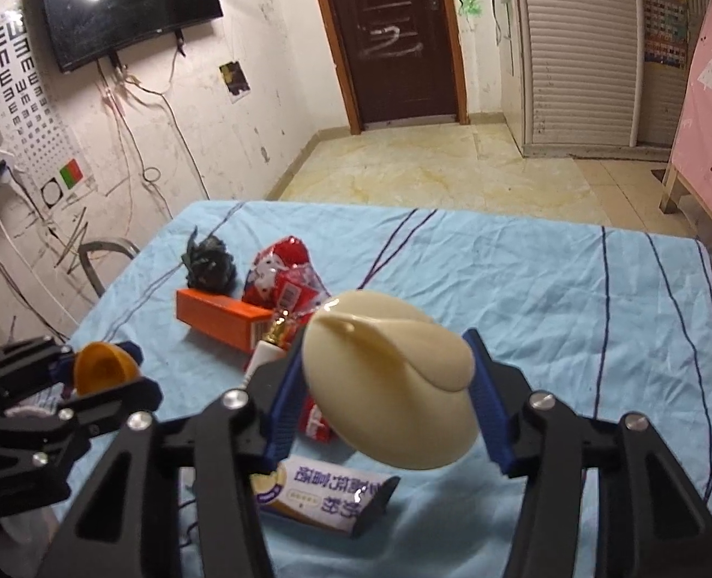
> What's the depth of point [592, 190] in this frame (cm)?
I'd say 133.2 cm.
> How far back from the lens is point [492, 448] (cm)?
That's 7.6 cm.
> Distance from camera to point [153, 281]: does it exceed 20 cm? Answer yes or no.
Yes
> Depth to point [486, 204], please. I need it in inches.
Depth: 57.4 in.
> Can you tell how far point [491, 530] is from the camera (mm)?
Its depth is about 111 mm.
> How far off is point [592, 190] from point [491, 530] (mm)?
Best guess: 1766 mm.
